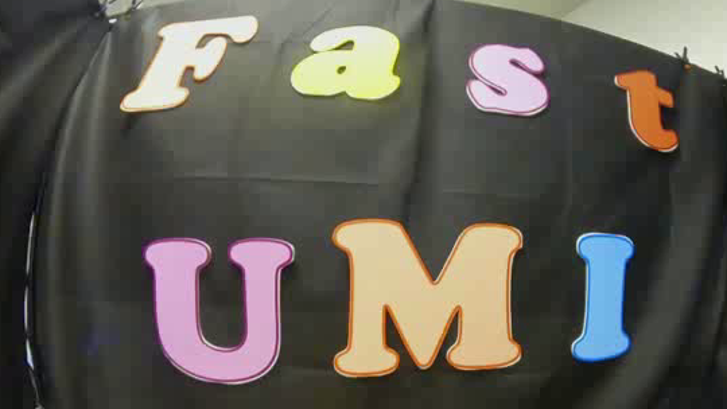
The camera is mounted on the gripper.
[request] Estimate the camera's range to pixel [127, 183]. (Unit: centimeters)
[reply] 82.6 cm from the camera.
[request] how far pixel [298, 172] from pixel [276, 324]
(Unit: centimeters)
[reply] Approximately 31.2 cm.
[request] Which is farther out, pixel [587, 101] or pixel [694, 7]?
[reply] Pixel [694, 7] lies farther out.
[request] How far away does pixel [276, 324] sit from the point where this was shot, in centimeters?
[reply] I'd estimate 72.8 cm.
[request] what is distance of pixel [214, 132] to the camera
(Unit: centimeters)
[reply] 83.9 cm from the camera.
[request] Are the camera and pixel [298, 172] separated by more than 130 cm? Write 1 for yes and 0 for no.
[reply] 0
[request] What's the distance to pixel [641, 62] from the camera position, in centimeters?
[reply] Roughly 90.3 cm from the viewpoint.
